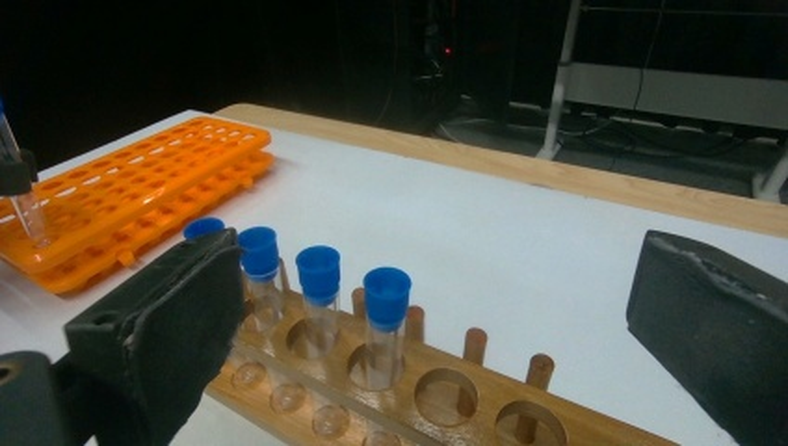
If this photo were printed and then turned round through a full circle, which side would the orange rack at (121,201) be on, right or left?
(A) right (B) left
(B)
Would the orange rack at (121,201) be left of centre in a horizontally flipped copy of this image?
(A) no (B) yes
(A)
